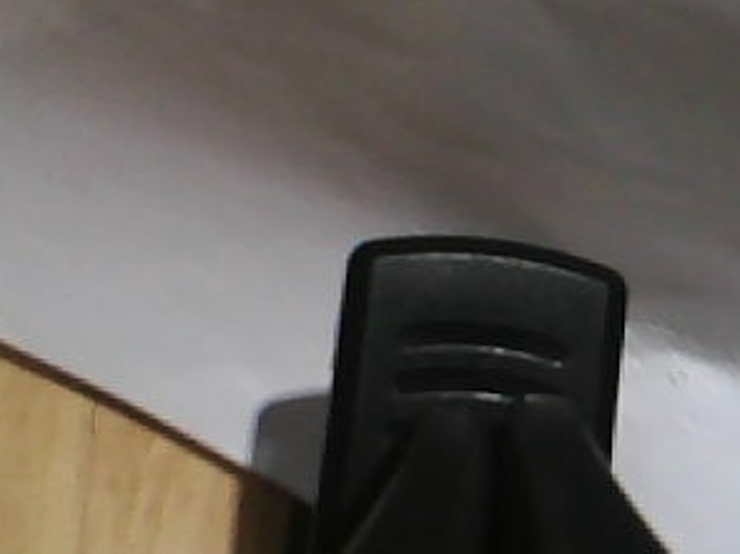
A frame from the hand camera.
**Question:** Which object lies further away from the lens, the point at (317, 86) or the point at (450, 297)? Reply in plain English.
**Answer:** It would be the point at (317, 86).

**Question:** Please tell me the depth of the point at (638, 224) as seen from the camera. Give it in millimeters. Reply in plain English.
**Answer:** The point at (638, 224) sits about 211 mm away.

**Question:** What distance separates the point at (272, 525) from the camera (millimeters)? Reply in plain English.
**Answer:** About 209 mm.

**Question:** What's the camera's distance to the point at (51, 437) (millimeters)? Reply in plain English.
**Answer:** Its depth is about 211 mm.

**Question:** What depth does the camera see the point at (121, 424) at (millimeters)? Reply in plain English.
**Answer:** Roughly 213 mm.

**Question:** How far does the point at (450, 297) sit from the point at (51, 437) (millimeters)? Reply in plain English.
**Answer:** Approximately 102 mm.

